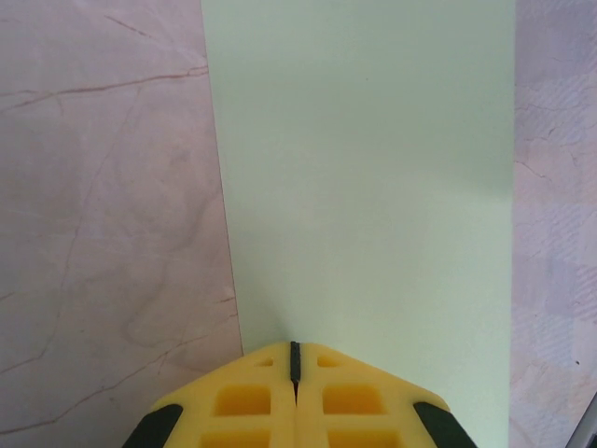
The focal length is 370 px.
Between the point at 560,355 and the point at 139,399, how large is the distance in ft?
0.960

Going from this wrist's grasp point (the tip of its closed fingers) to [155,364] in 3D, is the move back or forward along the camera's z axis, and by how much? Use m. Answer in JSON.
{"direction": "back", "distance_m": 0.019}

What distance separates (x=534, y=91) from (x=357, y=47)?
0.137 meters

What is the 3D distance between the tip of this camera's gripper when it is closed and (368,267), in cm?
3.7

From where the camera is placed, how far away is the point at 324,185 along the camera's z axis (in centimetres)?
9.7

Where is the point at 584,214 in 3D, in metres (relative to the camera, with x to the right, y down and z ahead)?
(0.211, -0.008, 0.263)

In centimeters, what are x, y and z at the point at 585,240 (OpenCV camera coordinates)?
(21.9, 1.1, 27.1)

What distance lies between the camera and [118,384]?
7.0 centimetres

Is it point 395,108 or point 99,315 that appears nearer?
point 99,315

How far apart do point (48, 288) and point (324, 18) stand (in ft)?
0.279

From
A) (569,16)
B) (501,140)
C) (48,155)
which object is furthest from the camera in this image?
(569,16)

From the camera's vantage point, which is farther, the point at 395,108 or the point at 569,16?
the point at 569,16

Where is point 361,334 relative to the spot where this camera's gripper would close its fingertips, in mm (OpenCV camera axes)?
(20, -2, 20)

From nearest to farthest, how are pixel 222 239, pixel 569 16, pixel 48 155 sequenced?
1. pixel 48 155
2. pixel 222 239
3. pixel 569 16

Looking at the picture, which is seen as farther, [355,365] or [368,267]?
[368,267]

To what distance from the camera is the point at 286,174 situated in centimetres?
8.9

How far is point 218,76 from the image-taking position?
0.077 meters

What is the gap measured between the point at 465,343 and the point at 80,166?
16.1 cm

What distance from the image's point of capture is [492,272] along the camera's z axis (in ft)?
0.569

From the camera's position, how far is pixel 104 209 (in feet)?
0.215

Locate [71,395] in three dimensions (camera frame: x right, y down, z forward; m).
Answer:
(-0.040, 0.030, 0.065)

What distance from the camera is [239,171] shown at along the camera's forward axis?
82 millimetres

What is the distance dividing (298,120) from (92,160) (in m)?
0.047

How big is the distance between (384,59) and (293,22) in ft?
0.116

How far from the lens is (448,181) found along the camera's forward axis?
0.139m

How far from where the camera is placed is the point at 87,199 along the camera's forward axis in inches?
2.50

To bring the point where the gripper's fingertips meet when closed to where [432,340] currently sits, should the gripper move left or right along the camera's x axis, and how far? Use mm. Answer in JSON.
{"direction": "right", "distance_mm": 53}
